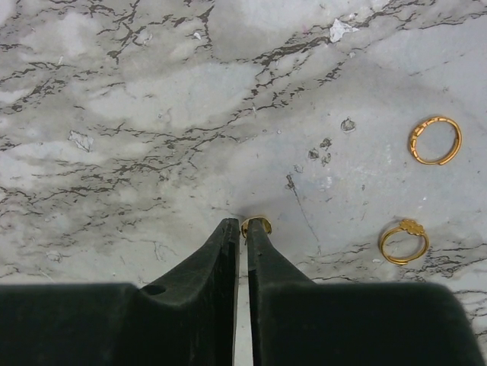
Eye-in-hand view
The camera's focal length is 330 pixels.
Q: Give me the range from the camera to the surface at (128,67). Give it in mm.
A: 142 mm
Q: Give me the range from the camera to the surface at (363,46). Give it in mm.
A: 129 mm
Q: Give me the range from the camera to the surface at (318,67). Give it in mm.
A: 134 mm
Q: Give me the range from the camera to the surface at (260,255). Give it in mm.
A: 98 mm
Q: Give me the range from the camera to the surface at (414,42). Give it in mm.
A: 126 mm
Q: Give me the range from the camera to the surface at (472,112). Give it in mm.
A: 132 mm
